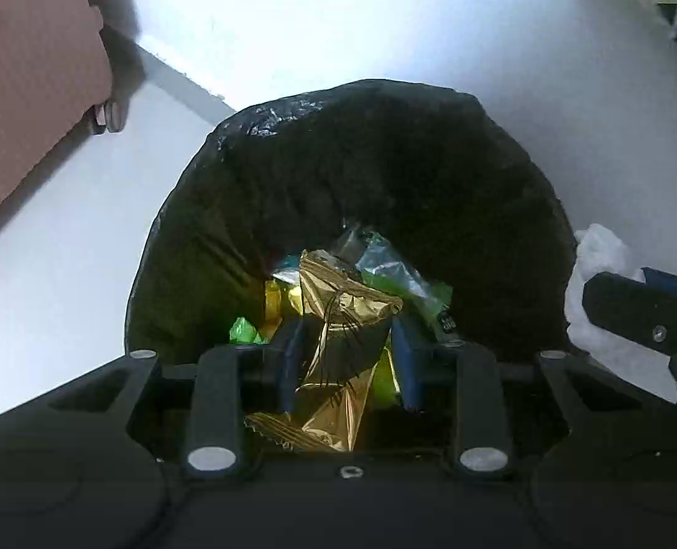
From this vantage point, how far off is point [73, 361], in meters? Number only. 0.577
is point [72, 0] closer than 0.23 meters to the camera No
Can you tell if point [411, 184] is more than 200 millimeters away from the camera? Yes
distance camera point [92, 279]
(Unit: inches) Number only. 24.2
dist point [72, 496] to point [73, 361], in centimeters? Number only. 63.5
